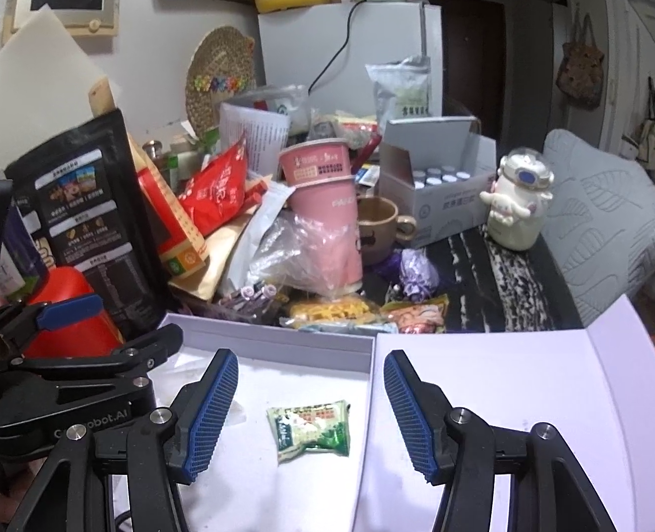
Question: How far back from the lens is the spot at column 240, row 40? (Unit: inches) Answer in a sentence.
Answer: The spot at column 240, row 40 lies at roughly 18.6 in from the camera.

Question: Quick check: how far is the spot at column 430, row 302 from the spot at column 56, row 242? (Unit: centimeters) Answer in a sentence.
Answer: A straight line from the spot at column 430, row 302 to the spot at column 56, row 242 would be 40.9 cm long.

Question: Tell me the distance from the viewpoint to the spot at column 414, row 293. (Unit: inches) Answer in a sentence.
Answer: The spot at column 414, row 293 sits 13.9 in from the camera.

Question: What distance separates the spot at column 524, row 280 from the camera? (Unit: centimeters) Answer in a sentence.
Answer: From where the picture was taken, the spot at column 524, row 280 is about 39.8 cm away.

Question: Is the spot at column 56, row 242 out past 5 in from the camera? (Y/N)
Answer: Y

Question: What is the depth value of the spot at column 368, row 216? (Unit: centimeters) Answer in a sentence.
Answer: The spot at column 368, row 216 has a depth from the camera of 44.7 cm.

